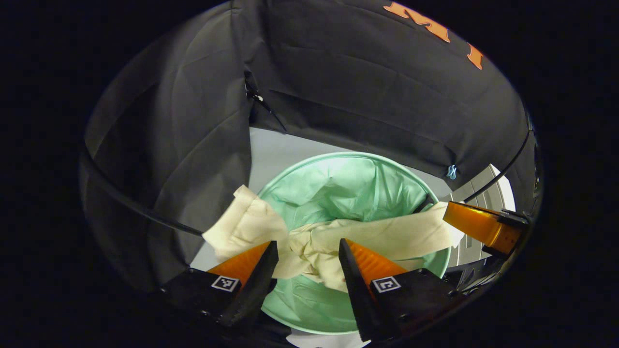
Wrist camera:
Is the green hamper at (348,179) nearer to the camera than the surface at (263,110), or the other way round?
It looks like the green hamper at (348,179) is nearer.

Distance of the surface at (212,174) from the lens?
Looks like 54.9 cm.

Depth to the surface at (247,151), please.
71.9 cm from the camera.

